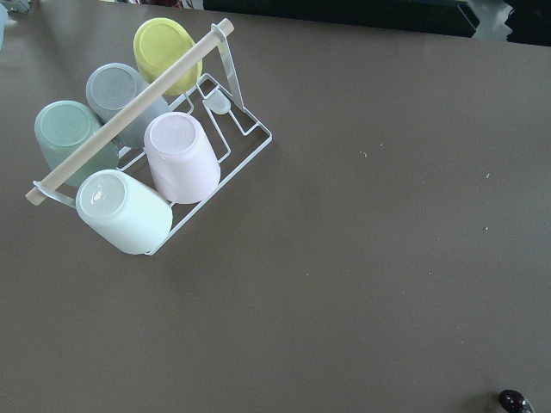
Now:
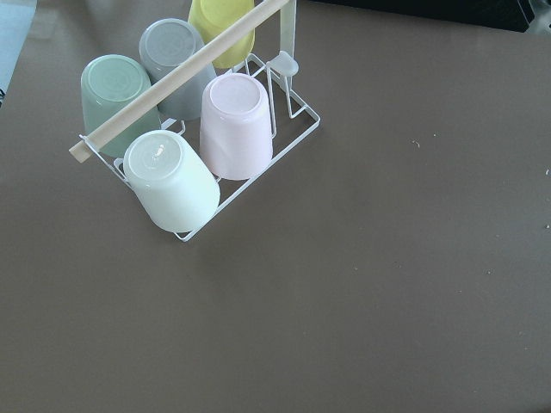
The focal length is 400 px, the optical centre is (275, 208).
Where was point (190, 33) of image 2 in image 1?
[131, 76]
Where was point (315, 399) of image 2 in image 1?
[270, 393]
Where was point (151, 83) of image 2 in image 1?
[99, 124]
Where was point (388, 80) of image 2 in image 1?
[338, 92]
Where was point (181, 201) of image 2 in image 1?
[130, 232]
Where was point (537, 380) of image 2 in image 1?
[472, 370]
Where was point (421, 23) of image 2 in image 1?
[370, 33]
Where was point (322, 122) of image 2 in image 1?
[274, 137]
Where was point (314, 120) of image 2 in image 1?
[267, 135]
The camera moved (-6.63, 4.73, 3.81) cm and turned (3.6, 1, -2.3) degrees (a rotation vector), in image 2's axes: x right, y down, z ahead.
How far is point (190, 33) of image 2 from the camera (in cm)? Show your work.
In image 1: (131, 76)
Lens distortion: small
Corrected for the turn = (131, 76) rotated by (-3.6, -1, 2.3) degrees = (131, 97)
Parallax in y = 97 - 33 = 64 px
Pixels from centre = 97 - 208 = -111 px
Depth = (focal length × move down - pixels from centre × move ahead) / parallax = (400 × 4.73 - (-111) × 3.81) / 64 = (1892 - (-422.91)) / 64 = 2314.91 / 64 = 36.2 cm
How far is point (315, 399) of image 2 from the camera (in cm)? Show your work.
In image 1: (270, 393)
Lens distortion: small
Corrected for the turn = (270, 393) rotated by (-3.6, -1, 2.3) degrees = (255, 424)
Parallax in x = 255 - 315 = -60 px
Pixels from centre = 255 - 275 = -20 px
Depth = (focal length × move right - pixels from centre × move ahead) / parallax = (400 × (-6.63) - (-20) × 3.81) / (-60) = (-2652 - (-76.2)) / (-60) = -2575.8 / (-60) = 42.9 cm
